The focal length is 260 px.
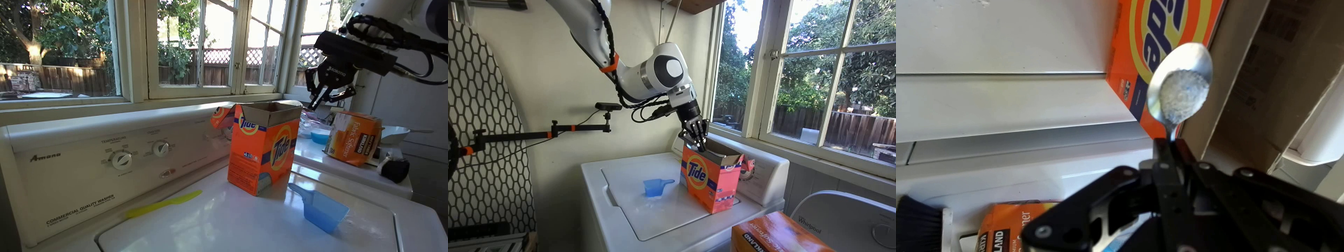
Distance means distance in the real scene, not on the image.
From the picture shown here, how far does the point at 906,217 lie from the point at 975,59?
0.799 ft

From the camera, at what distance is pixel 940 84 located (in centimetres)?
30.3

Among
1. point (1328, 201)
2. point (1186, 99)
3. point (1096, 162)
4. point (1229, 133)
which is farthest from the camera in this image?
point (1096, 162)

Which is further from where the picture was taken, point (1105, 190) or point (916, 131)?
point (916, 131)

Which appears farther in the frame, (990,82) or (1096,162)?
(1096,162)

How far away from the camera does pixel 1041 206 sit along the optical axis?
45.8 cm

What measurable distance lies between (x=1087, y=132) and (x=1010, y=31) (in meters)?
0.23

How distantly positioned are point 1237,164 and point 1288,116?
0.07 meters

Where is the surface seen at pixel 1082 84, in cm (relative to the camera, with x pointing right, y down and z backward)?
(-5.8, -6.1, -37.1)

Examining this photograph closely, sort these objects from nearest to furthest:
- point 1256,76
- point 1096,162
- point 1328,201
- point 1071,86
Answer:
point 1328,201 < point 1256,76 < point 1071,86 < point 1096,162

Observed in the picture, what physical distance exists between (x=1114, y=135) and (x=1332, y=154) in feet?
1.14

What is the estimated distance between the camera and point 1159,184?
0.10 m

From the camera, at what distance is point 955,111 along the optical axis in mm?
326

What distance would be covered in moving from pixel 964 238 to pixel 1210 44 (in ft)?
1.62

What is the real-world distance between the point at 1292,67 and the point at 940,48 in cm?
36.0

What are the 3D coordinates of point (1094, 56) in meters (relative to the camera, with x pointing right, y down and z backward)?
(-0.039, -0.097, -0.353)

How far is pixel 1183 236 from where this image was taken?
0.243 ft

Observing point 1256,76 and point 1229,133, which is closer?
point 1256,76

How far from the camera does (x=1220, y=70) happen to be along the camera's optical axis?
178 mm

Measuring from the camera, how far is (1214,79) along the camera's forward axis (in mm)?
185

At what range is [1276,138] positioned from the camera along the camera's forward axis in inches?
9.98

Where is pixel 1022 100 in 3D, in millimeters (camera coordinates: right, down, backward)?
(-137, -36, -351)

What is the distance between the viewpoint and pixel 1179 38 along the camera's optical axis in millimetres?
219
